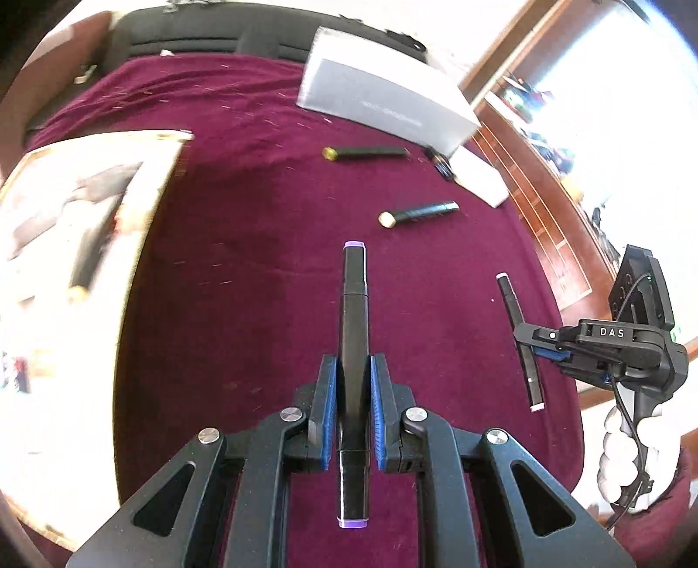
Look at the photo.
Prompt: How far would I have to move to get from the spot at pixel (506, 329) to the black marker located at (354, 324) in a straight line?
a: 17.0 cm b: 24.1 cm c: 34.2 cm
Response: b: 24.1 cm

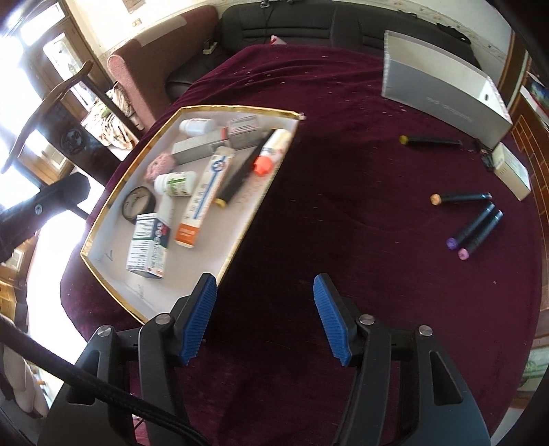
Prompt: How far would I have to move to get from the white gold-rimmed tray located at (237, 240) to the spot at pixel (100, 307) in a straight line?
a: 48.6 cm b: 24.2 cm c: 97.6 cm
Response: b: 24.2 cm

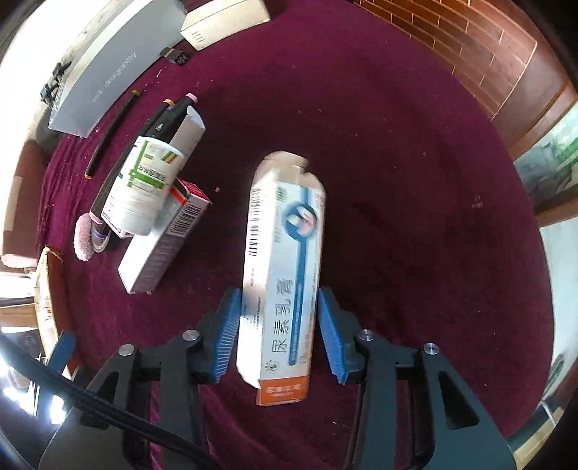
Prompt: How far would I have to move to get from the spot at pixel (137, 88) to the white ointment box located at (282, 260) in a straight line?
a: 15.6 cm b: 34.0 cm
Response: b: 34.0 cm

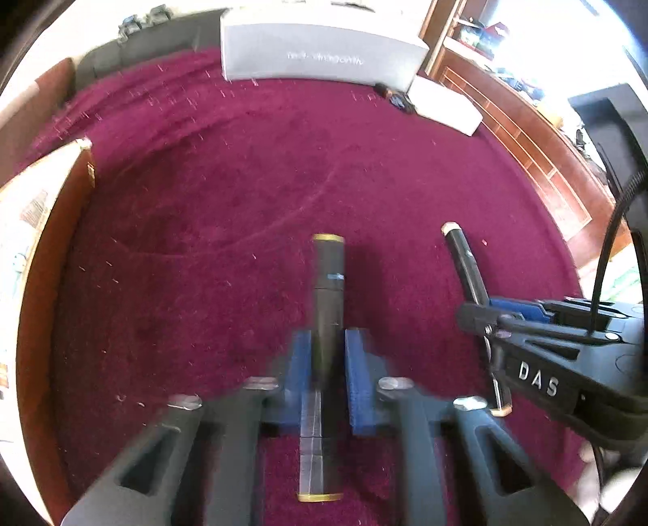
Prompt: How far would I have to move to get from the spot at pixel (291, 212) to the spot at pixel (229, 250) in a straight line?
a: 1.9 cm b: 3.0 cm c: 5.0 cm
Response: c: 5.0 cm

